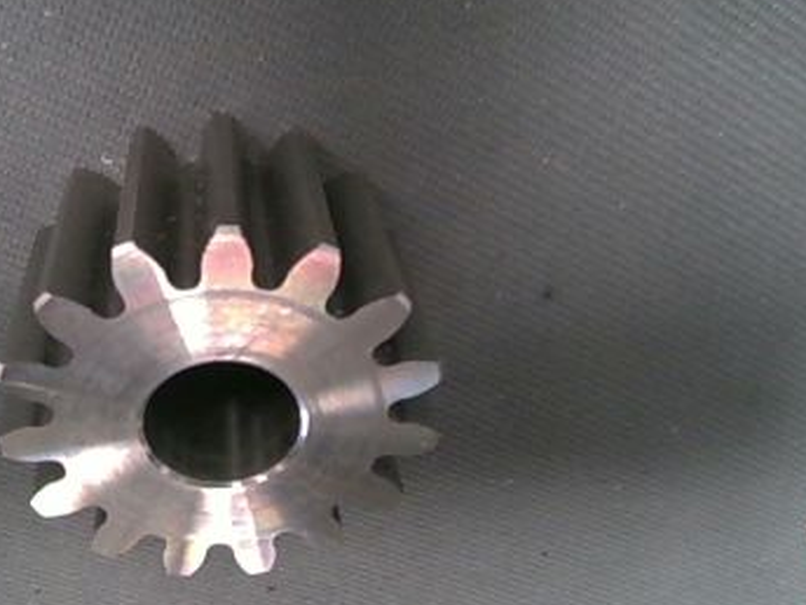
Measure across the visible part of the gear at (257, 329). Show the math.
Physical size ≈ 3.9 cm
Opposite edges: (9, 424), (399, 276)
Size in pixels = √((399 − 9)² + (424 − 276)²) = 417 px
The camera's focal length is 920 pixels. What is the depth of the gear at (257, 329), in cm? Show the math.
Distance = focal length × physical size / size in pixels = 920 × 3.9 / 417 = 8.6 cm
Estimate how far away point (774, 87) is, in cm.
10.1
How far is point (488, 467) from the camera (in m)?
0.127
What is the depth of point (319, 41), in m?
0.093
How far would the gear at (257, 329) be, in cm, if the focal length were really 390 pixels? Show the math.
Distance = focal length × physical size / size in pixels = 390 × 3.9 / 417 = 3.6 cm
